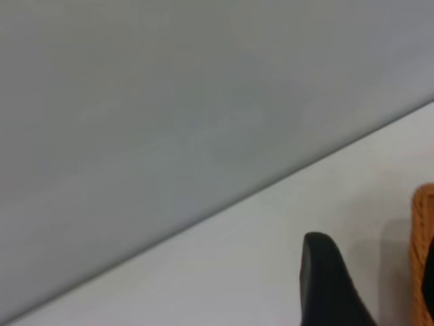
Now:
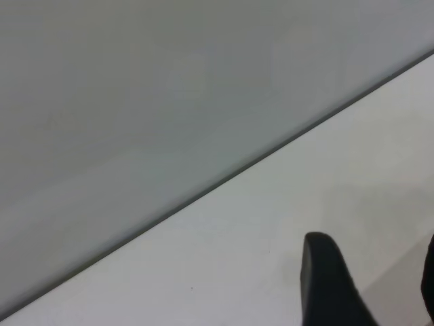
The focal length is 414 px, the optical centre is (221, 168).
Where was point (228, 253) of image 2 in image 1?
[226, 253]
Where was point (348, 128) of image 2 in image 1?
[326, 171]
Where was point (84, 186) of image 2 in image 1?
[132, 198]
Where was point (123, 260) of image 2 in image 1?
[155, 254]
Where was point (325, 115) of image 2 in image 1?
[310, 162]
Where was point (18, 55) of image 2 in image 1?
[100, 120]
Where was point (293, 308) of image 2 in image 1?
[267, 291]
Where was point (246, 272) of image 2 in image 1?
[237, 265]
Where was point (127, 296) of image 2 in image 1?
[155, 276]
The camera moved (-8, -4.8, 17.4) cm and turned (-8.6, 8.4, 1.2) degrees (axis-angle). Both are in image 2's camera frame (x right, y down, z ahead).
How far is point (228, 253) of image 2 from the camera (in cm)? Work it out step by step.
Same point in image 1: (226, 253)
Lens distortion: small
Corrected for the turn = (226, 253) rotated by (8.6, -8.4, -1.2) degrees = (166, 191)
Parallax in x = 166 - 228 = -62 px
Pixels from centre = 166 - 221 = -55 px
Depth = (focal length * move right - pixels from centre * move ahead) / parallax = (414 * (-8) - (-55) * 17.4) / (-62) = (-3312 - (-957)) / (-62) = -2355 / (-62) = 38.0 cm
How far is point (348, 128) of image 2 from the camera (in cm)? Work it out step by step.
Same point in image 1: (326, 171)
Lens distortion: small
Corrected for the turn = (326, 171) rotated by (8.6, -8.4, -1.2) degrees = (263, 108)
Parallax in x = 263 - 348 = -85 px
Pixels from centre = 263 - 221 = 42 px
Depth = (focal length * move right - pixels from centre * move ahead) / parallax = (414 * (-8) - 42 * 17.4) / (-85) = (-3312 - 730.8) / (-85) = -4042.8 / (-85) = 47.6 cm
